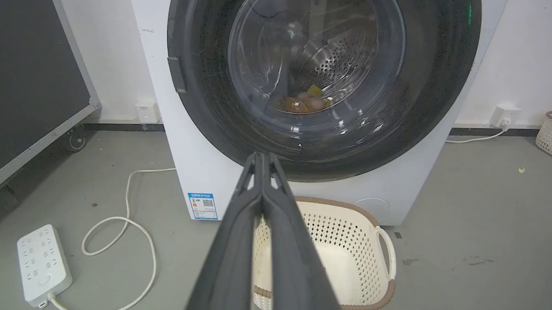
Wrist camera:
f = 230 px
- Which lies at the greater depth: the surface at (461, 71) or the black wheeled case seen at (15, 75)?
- the black wheeled case seen at (15, 75)
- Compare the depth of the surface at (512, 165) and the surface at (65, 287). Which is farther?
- the surface at (512, 165)
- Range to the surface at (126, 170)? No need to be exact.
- 35 in
